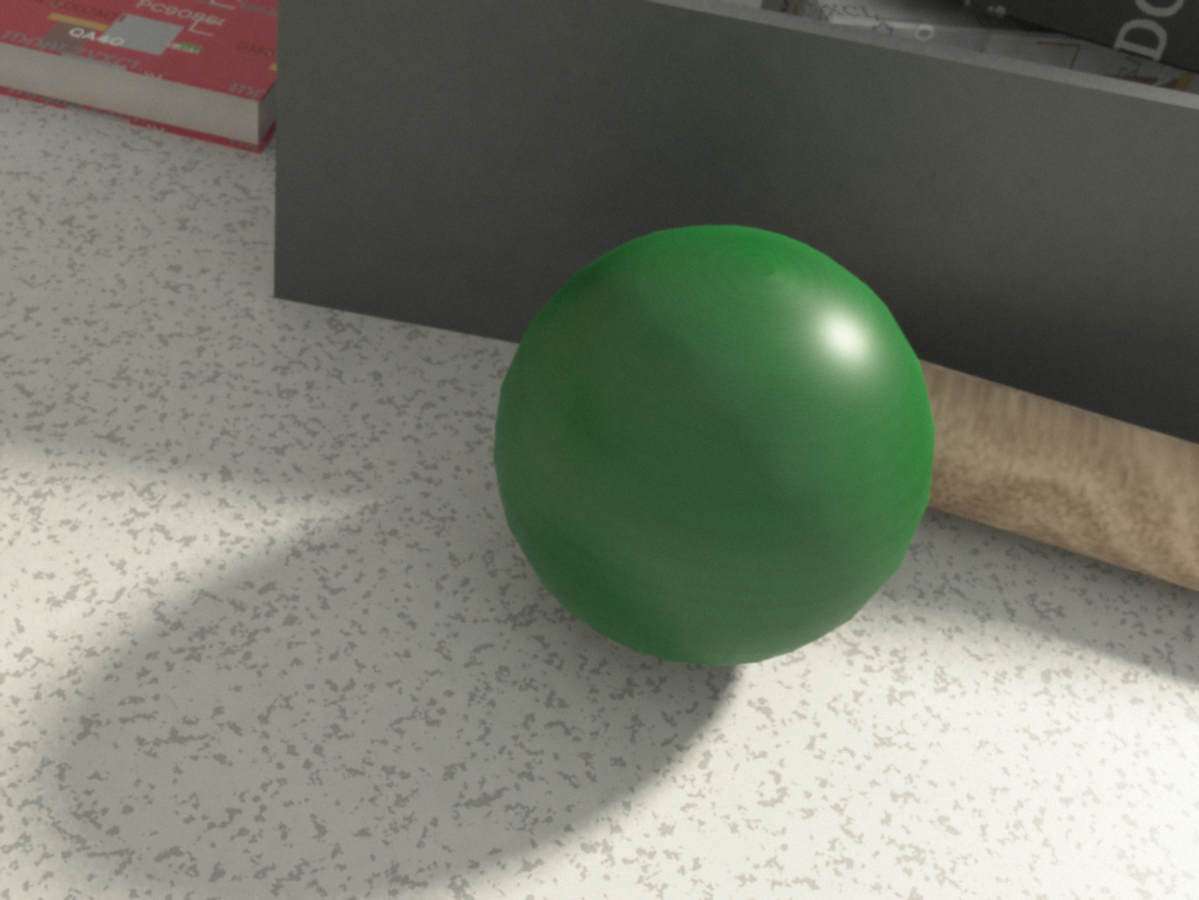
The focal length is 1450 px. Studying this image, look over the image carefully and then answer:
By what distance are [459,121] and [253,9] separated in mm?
111

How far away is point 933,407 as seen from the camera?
9.99 inches

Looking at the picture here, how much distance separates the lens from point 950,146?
0.249 meters

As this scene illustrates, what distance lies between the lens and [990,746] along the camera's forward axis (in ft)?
0.758

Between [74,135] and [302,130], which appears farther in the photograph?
[74,135]

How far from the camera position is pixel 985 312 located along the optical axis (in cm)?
27.1

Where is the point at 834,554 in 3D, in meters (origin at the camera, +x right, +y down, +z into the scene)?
(0.032, 0.014, 0.196)

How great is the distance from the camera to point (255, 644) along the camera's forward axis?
0.222 meters

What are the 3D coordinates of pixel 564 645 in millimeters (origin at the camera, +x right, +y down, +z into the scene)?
(-6, 31, 232)

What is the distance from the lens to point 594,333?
0.651 ft

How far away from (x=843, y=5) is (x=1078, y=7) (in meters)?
0.051

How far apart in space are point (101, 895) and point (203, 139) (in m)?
0.184

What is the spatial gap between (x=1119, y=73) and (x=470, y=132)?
177 millimetres

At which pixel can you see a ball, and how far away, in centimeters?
(713,445), 18.9 centimeters

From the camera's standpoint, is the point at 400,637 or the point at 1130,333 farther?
the point at 1130,333

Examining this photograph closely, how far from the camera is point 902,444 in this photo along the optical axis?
200 millimetres

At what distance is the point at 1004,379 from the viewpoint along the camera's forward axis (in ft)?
0.923

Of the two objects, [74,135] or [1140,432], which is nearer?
[1140,432]
